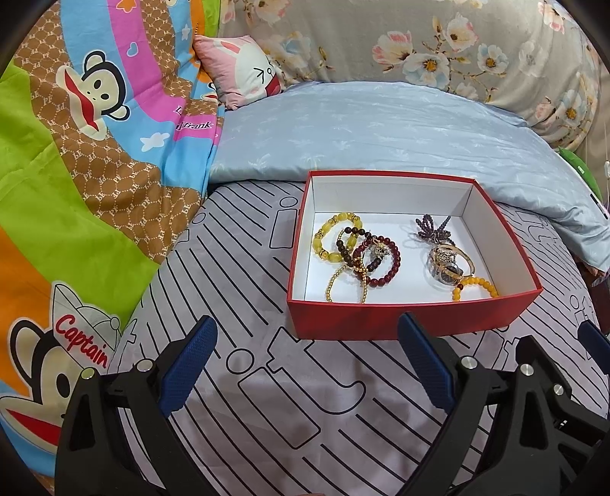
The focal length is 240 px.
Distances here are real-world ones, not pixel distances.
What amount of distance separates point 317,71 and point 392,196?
911mm

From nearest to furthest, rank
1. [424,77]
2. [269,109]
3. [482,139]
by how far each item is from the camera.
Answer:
[482,139]
[269,109]
[424,77]

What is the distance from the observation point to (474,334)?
0.566 feet

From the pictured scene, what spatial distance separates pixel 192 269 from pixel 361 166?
0.907ft

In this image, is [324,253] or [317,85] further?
[317,85]

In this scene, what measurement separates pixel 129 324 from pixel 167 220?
19.7 cm

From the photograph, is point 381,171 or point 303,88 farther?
point 303,88

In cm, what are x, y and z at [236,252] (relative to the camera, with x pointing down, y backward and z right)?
(0.6, -27.7, -8.4)

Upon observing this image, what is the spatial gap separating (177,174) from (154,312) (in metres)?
0.256

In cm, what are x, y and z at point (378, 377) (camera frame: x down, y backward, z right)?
(10.7, -16.6, 6.1)

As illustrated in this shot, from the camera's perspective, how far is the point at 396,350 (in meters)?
0.179

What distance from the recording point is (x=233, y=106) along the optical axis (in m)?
0.690

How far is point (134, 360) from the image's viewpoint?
7.03 inches

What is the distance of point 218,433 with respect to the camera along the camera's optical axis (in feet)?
0.453

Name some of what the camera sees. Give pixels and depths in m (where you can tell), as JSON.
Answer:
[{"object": "pale blue quilt", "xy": [381, 130], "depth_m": 0.444}, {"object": "monkey-print blanket", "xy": [95, 152]}, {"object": "grey sheet", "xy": [236, 381], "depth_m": 0.172}]

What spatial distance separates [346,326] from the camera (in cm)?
16.9

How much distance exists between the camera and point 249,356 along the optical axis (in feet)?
0.617

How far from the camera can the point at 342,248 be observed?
0.248m
